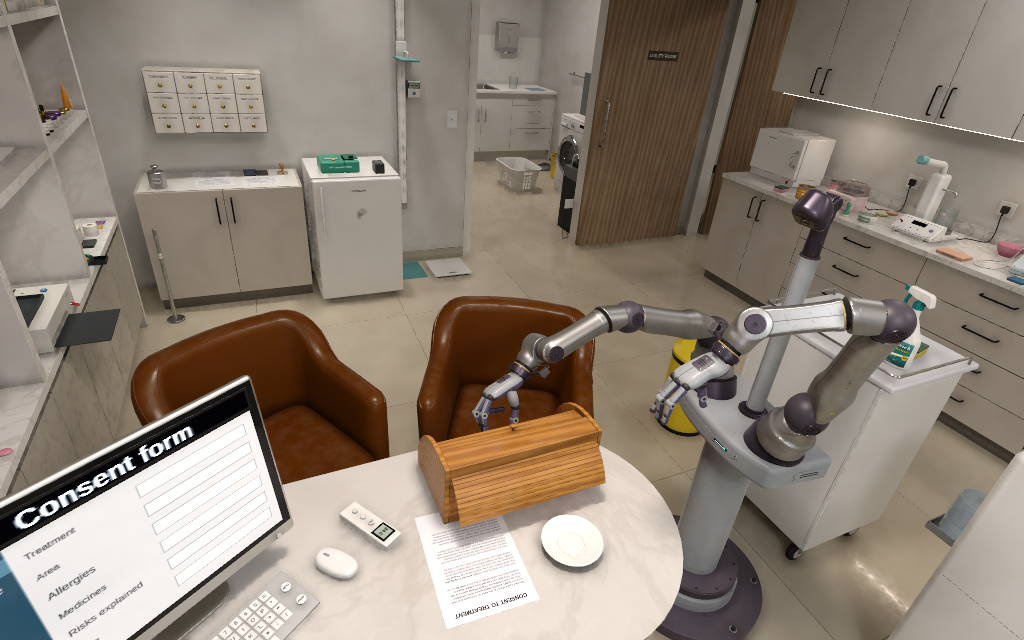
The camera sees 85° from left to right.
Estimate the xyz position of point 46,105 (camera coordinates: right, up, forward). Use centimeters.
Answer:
(-224.7, 103.5, 269.4)

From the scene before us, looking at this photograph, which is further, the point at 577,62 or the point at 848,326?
the point at 577,62

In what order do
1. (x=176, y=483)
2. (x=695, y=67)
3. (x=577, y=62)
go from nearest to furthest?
(x=176, y=483)
(x=695, y=67)
(x=577, y=62)

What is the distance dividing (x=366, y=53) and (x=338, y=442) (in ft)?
9.083

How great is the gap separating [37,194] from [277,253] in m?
1.464

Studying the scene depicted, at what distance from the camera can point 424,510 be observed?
1.405 metres

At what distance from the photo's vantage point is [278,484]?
1.183m

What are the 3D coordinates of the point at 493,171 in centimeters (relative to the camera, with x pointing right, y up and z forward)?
(-23.6, 189.2, 711.0)

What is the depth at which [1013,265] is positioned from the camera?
2.803 metres

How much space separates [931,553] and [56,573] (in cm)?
294.0

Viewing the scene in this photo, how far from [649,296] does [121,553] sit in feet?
12.503

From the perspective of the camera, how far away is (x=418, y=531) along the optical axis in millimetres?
1348

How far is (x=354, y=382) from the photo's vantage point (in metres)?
2.004

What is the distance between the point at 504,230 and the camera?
5293 mm

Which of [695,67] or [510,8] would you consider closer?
[695,67]

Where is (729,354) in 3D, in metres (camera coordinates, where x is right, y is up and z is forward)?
(0.467, -0.074, 1.197)

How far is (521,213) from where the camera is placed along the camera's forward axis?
5763mm

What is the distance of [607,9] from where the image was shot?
4206 mm

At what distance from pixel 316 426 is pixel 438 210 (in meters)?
2.659

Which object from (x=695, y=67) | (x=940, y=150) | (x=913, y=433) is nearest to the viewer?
(x=913, y=433)

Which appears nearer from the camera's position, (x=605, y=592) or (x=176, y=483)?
(x=176, y=483)

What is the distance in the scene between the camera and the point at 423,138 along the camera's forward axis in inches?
160.79

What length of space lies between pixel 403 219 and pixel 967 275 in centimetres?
354.4
